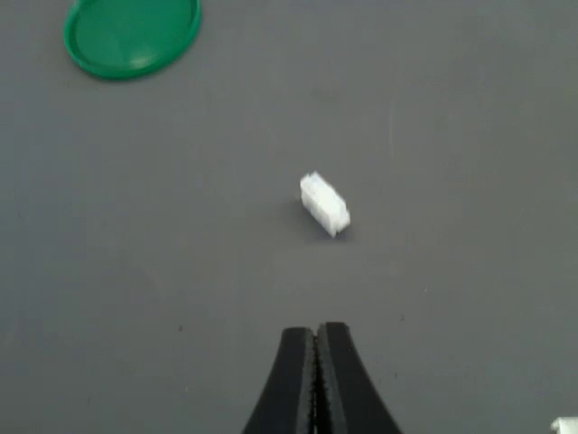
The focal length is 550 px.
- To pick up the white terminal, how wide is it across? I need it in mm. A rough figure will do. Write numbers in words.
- Seventeen millimetres
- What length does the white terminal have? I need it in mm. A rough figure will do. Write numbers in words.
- Thirty-four millimetres
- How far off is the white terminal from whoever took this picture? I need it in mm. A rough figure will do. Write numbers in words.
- Two hundred sixty-one millimetres
